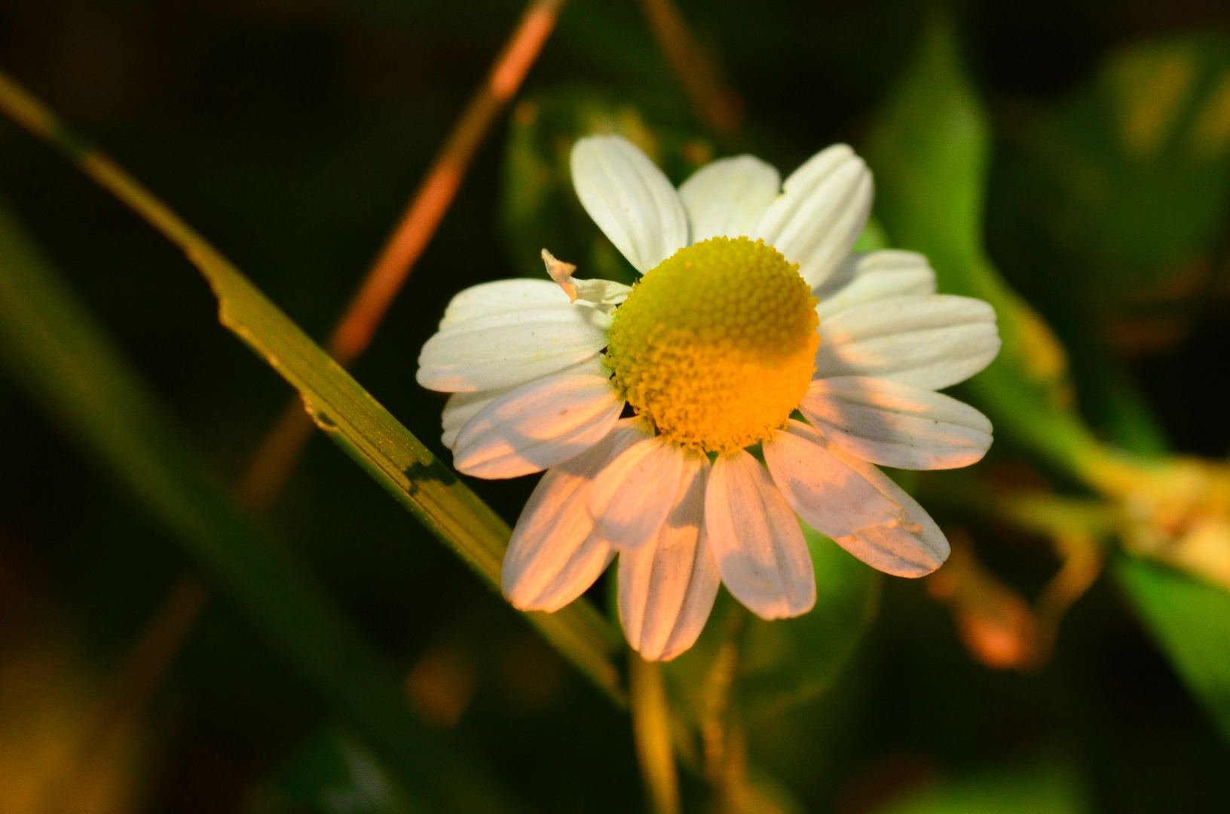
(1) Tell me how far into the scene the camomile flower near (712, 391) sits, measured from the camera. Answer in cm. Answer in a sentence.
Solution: Looking through the camera, the camomile flower near (712, 391) is about 4.5 cm away.
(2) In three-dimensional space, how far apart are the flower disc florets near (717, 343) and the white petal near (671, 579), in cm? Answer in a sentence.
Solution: distance from the flower disc florets near (717, 343) to the white petal near (671, 579) is roughly 0.9 cm
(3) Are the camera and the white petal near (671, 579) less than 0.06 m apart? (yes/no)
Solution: Yes
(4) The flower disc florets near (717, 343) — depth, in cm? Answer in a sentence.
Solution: The estimated depth of the flower disc florets near (717, 343) from the camera is 4.4 cm.
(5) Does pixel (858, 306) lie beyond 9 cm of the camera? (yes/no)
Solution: No
